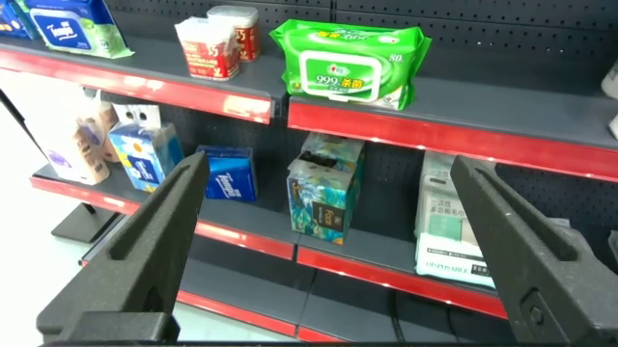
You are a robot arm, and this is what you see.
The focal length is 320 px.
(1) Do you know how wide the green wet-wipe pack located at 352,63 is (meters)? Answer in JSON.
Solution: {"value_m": 0.103}
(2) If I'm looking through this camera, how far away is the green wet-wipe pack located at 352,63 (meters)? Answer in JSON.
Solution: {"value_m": 0.421}
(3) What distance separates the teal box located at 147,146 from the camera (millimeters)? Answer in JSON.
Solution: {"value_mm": 726}
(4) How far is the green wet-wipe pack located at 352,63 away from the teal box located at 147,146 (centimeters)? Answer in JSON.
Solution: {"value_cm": 53.1}
